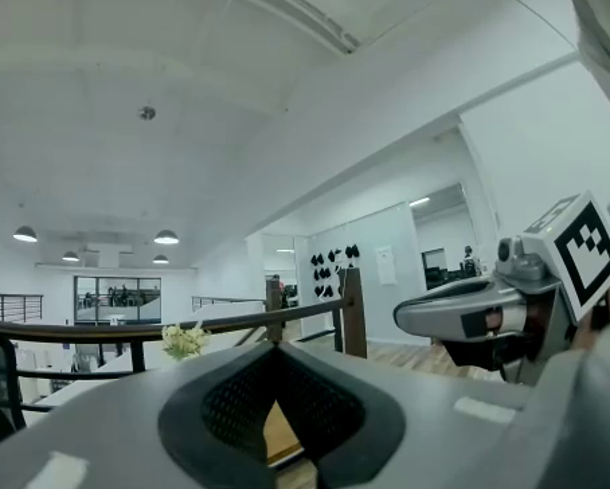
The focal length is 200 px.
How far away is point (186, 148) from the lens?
2662 millimetres

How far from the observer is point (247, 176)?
314.5 centimetres

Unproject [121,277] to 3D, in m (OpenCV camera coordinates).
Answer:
(-4.956, 0.910, 4.111)

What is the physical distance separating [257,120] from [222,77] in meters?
0.807

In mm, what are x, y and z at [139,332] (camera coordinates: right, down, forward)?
(-737, 407, 680)

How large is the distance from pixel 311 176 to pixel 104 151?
10.415 ft

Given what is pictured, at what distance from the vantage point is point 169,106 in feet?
6.315

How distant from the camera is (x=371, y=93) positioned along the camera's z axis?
156.5 cm

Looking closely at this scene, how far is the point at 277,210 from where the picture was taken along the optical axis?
2502 millimetres

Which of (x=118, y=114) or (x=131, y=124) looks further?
(x=131, y=124)

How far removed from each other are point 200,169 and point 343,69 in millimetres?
2770

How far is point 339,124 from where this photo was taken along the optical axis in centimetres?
183.2

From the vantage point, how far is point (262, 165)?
9.270 ft

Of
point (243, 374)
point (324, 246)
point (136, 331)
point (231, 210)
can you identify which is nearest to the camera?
point (243, 374)

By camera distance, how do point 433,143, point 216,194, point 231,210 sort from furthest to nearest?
1. point 216,194
2. point 231,210
3. point 433,143

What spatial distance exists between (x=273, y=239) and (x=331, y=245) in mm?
1326

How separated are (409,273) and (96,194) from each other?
5.981m

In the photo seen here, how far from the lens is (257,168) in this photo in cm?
294.4

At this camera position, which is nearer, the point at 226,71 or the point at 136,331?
the point at 136,331

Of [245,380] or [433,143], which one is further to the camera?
[433,143]

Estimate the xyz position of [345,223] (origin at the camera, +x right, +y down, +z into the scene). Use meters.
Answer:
(0.864, -0.437, 4.260)

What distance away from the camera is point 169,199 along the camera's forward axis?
3.655 metres

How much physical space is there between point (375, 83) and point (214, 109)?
198.4 cm
